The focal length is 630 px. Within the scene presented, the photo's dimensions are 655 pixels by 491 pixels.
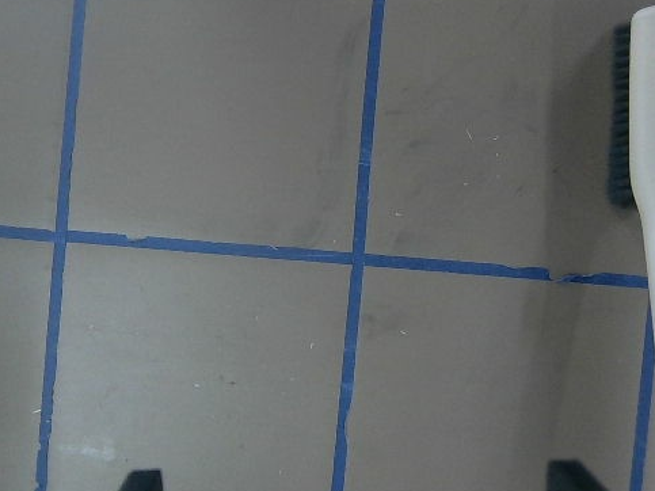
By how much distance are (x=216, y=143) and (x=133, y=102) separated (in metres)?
0.075

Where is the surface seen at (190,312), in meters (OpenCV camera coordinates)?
(-0.111, 0.055, 0.507)

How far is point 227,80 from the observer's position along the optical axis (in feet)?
1.660

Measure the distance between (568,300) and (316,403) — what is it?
217 millimetres

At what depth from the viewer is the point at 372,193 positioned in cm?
50.7

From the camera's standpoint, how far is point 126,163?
19.94 inches

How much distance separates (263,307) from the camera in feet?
1.664

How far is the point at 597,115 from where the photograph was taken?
1.660 ft

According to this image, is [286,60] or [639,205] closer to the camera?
[639,205]

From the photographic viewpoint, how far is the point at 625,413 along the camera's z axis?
0.508 meters

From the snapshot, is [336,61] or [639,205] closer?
[639,205]

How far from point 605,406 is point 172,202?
383mm

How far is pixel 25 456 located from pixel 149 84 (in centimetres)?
32.3

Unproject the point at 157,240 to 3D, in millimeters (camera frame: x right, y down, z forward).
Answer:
(-138, -4, 507)

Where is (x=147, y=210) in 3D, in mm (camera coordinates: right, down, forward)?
(-147, -28, 507)

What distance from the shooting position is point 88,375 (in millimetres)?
508

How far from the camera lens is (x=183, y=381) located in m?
0.508

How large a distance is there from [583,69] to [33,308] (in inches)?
19.00

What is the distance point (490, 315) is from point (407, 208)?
0.354ft

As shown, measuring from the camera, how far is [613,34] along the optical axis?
505mm

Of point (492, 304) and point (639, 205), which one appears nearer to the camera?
point (639, 205)
